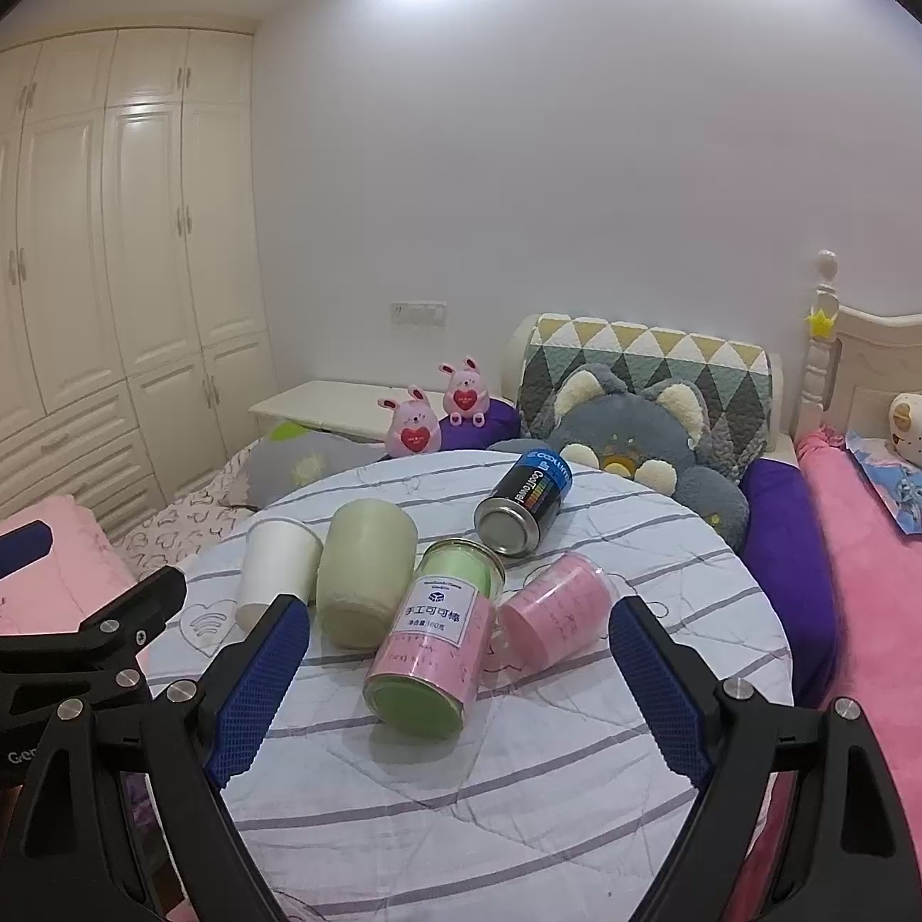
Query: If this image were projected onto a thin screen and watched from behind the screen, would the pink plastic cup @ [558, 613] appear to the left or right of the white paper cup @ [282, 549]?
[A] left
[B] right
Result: A
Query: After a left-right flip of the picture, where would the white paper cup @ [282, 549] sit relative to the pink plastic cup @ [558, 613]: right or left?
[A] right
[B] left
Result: A
